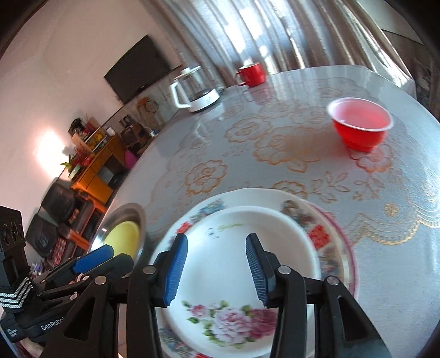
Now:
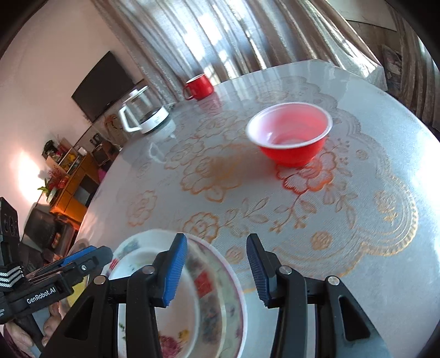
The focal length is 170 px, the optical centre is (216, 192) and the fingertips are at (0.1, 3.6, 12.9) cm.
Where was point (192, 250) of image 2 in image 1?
[303, 205]
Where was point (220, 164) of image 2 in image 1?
[295, 142]
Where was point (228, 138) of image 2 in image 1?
[296, 121]
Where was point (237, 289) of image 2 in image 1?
[347, 240]
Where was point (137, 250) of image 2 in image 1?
[222, 211]
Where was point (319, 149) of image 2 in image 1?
[381, 139]
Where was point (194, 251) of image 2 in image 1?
[305, 206]
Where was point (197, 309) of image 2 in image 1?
[315, 262]
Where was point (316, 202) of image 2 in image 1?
[384, 180]
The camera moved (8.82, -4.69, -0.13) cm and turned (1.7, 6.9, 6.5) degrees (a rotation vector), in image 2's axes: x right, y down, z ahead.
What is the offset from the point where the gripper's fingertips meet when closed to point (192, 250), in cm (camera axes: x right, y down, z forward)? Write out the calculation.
Match in image 1: (303, 205)
Lens distortion: too large to triangulate
Estimated depth ≈ 15.8 cm
Right of the camera ≈ -2.3 cm
Down from the camera ≈ 5.6 cm
From the fingertips = (right, down, depth) − fingertips = (-2.3, 5.6, 15.8) − (0.1, 3.6, 12.9) = (-2.4, 2.0, 2.9) cm
If I closed now, would that point be between the fingertips? no
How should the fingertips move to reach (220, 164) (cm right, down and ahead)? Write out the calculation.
Match in image 1: (295, 142)
Lens distortion: too large to triangulate
Estimated depth ≈ 28.4 cm
Right of the camera = (x − centre x) × depth ÷ focal length = (220 − 216) × 28.4 ÷ 170 = 0.7 cm
Down from the camera = (y − centre y) × depth ÷ focal length = (164 − 192) × 28.4 ÷ 170 = -4.7 cm
From the fingertips = (right, down, depth) − fingertips = (0.7, -4.7, 28.4) − (0.1, 3.6, 12.9) = (0.6, -8.3, 15.5) cm
If I closed now, would that point be between the fingertips? no
